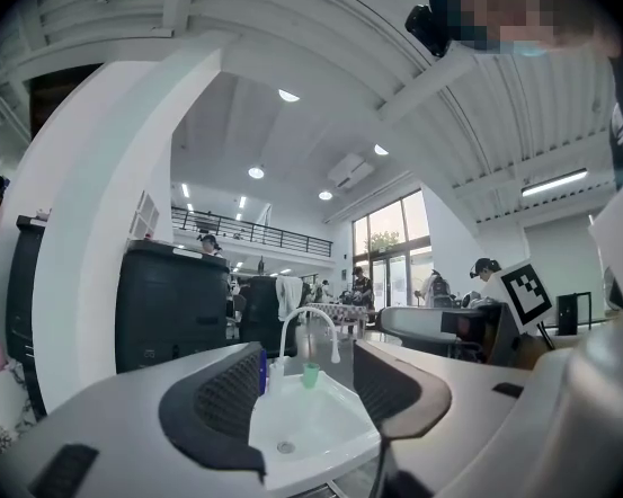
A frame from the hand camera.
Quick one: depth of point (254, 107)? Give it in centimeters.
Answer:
357.4 centimeters
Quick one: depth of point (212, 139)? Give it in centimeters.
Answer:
432.6 centimeters
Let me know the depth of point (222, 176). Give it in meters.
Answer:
5.447 meters
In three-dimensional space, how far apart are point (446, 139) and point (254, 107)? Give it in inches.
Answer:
172.7 inches
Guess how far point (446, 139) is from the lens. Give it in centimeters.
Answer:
147.2 centimeters
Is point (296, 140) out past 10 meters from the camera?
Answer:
no
